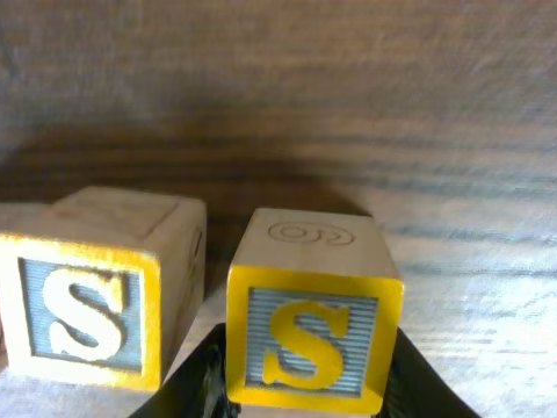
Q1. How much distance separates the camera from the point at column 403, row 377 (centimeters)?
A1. Approximately 6.4cm

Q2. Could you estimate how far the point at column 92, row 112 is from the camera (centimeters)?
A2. Approximately 9.0cm

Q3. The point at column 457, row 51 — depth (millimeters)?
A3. Approximately 78mm

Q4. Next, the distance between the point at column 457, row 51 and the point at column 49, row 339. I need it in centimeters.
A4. Approximately 10.2cm

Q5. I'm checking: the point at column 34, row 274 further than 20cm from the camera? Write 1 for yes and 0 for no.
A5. 0

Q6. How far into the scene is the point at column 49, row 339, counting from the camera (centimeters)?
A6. Approximately 7.4cm

